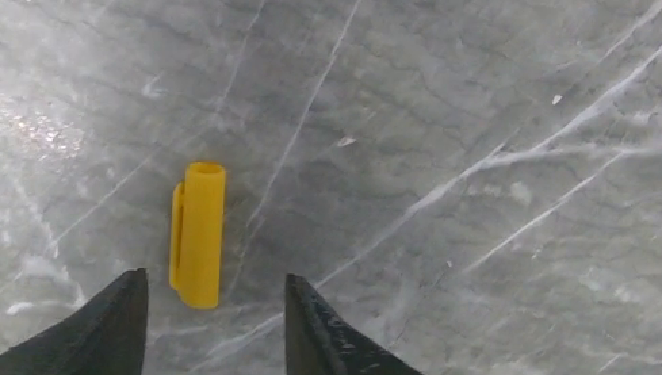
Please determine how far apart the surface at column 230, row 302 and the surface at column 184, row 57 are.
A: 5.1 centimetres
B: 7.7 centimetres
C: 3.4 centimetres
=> B
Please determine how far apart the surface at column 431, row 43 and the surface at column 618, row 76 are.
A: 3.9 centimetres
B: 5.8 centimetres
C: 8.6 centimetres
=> B
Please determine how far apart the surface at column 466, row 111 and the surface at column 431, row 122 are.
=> 1.0 centimetres
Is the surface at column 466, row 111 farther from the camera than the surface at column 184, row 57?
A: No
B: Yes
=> B
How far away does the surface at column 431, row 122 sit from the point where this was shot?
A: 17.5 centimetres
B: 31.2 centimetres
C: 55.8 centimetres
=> A
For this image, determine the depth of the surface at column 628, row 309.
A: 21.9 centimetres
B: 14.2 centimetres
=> A
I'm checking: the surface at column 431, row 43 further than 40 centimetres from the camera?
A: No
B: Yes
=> A
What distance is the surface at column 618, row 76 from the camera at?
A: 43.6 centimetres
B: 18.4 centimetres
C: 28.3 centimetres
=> B
